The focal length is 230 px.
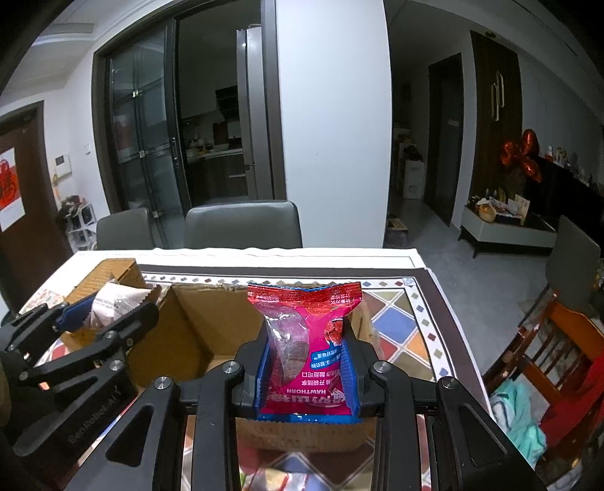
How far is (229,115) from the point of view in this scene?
2984 millimetres

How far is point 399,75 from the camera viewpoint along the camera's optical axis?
8.663ft

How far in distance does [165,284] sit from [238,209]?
297mm

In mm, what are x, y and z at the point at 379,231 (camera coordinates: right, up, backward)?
(461, 177, -1387)

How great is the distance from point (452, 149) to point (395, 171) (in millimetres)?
1099

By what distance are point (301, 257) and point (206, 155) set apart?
10.618ft

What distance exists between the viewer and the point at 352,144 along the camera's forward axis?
1120mm

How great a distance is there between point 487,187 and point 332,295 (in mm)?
2567

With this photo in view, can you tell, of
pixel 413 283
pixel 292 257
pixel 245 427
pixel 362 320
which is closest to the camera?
pixel 245 427

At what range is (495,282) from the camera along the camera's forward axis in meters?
1.493

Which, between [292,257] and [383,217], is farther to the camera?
[383,217]

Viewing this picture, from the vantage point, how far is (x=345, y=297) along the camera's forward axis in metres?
0.109

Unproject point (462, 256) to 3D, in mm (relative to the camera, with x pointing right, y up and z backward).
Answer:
(1482, 36, -1841)

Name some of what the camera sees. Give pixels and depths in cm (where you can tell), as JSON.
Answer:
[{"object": "pink hawthorn snack packet", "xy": [310, 340], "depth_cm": 9.8}, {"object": "wooden chair", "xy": [547, 351]}]

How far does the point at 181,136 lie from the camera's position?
1.256 m

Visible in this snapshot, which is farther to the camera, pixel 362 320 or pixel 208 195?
pixel 208 195

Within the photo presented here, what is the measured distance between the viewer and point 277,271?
538 mm

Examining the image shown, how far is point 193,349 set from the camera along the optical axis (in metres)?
0.293
